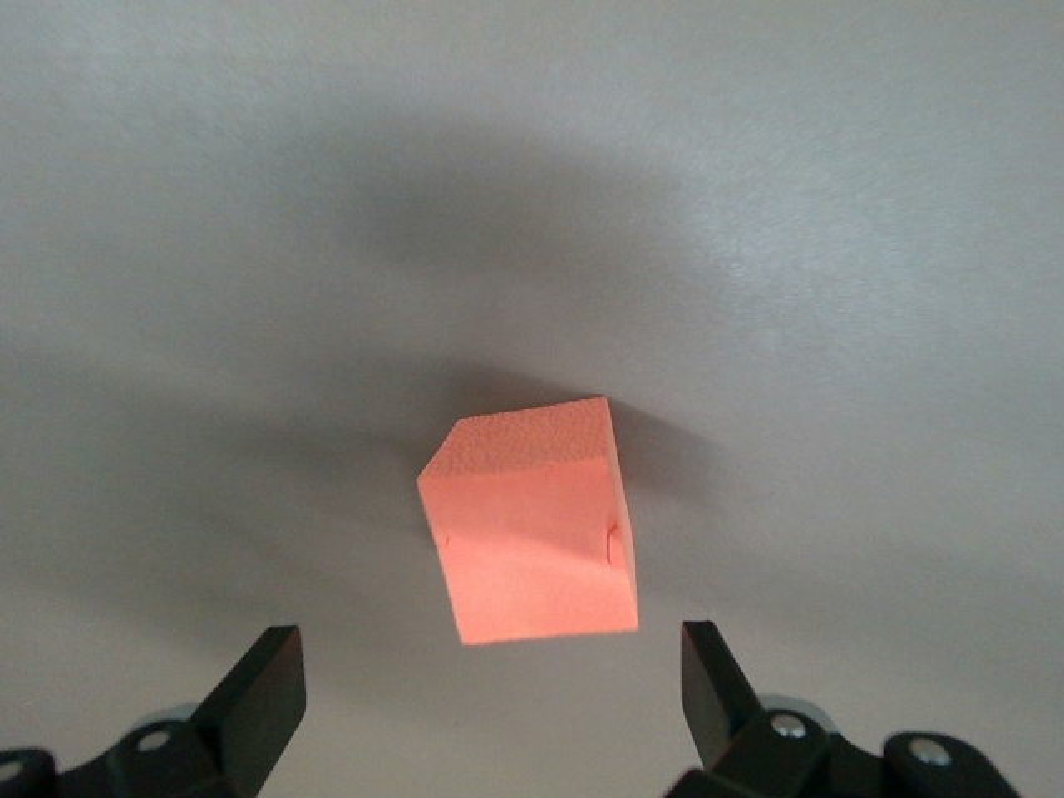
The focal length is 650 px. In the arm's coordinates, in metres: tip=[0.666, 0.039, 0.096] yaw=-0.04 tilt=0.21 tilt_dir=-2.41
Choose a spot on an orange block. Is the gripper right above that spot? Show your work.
Orange block: at (522, 491)
Spot straight below the gripper: (517, 565)
Offset right in the image ≈ 0.002 m
Offset up in the image ≈ 0.025 m
Image right, in the arm's axes = (cos(yaw), sin(yaw)) = (cos(-0.04), sin(-0.04)) = (0.999, -0.040)
Image up, in the arm's axes = (-sin(yaw), cos(yaw)) = (0.040, 0.999)
Move = offset right · image right + offset up · image up = 0.002 · (0.999, -0.040) + 0.025 · (0.040, 0.999) = (0.003, 0.025) m
New position = tip + move = (0.666, 0.039) + (0.003, 0.025) = (0.669, 0.064) m
Distance to move = √(0.003² + 0.025²) = 0.025 m
Lined up (within 0.02 m)? 0.025 ≥ 0.02, so no
